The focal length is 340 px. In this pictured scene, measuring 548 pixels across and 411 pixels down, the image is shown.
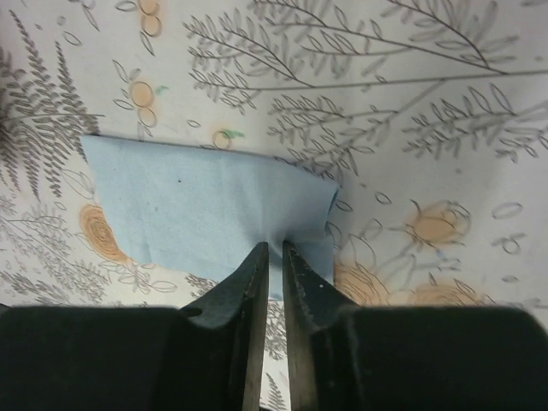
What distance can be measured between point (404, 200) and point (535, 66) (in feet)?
0.176

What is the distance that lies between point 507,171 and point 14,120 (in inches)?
9.56

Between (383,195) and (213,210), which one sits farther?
(213,210)

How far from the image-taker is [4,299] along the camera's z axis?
12.40 inches

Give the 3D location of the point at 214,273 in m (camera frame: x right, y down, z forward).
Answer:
(-0.033, 0.034, 0.179)

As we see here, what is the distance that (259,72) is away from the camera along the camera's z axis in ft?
0.402

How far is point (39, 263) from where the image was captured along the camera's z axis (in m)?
0.254

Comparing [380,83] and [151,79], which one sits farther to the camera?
[151,79]

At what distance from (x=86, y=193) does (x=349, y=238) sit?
154mm

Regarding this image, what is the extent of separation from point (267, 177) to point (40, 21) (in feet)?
0.420

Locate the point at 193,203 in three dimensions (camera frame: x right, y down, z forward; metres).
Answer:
(-0.040, -0.003, 0.162)

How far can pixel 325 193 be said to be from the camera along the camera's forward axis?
5.16 inches

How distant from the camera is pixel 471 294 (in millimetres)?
128

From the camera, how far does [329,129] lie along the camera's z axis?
0.399ft

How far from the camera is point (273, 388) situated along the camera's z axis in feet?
0.674

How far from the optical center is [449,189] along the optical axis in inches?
4.49

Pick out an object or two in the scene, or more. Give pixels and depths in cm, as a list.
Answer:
- light blue cloth [205,210]: 16.1 cm
